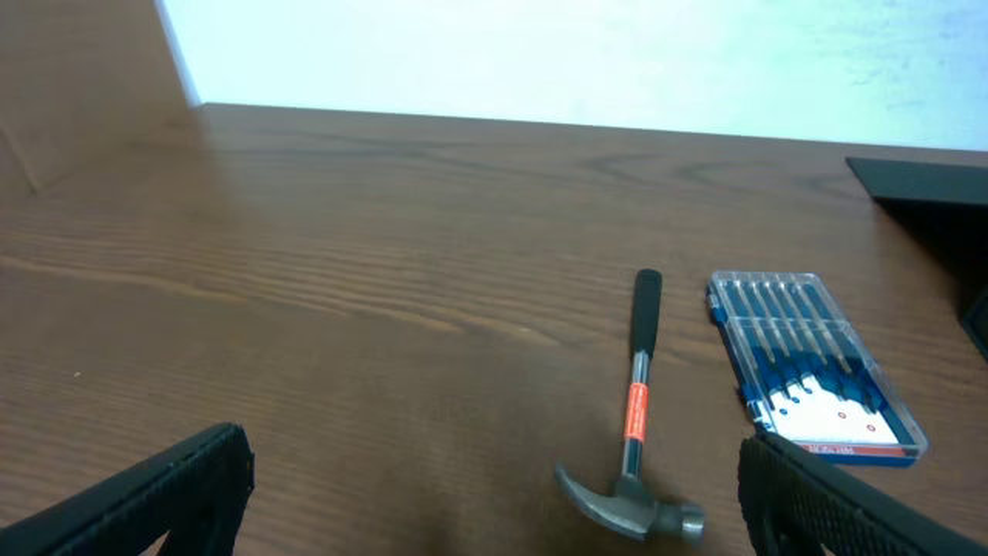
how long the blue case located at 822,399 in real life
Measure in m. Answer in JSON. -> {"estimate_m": 0.131}
